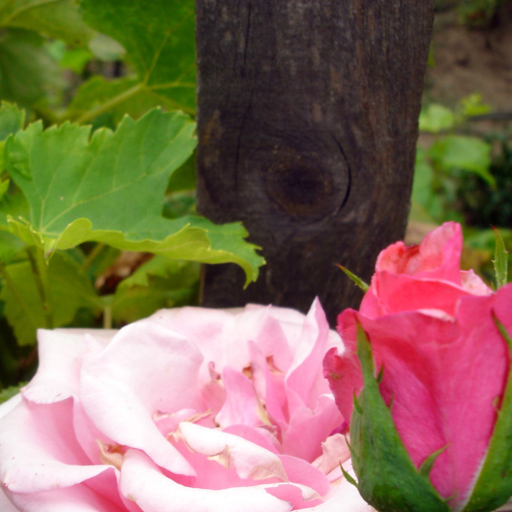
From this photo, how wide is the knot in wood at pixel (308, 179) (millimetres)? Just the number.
28

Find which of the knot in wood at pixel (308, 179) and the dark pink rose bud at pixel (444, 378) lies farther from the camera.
knot in wood

